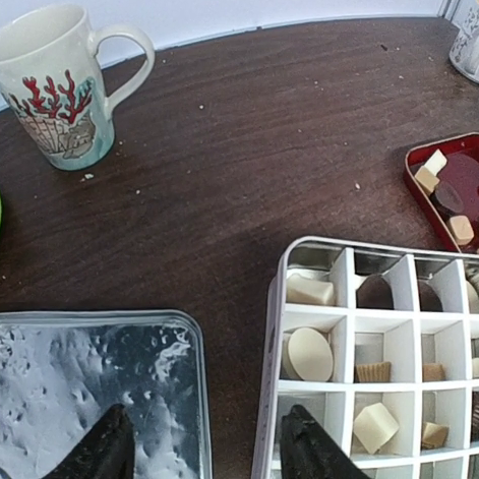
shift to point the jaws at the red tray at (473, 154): 314mm to the right / 58mm up
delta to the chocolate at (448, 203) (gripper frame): 221mm to the right / 15mm up / 188mm forward
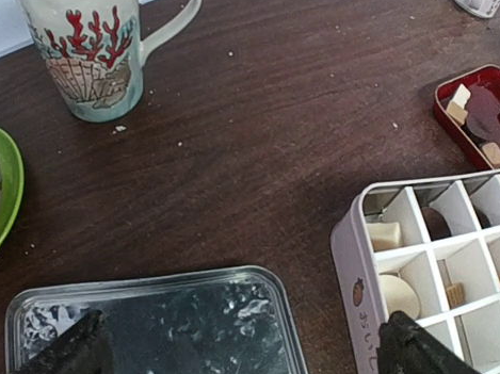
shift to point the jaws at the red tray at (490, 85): 310mm to the right / 5mm up
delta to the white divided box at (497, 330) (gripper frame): 162mm to the right / 90mm down / 46mm forward
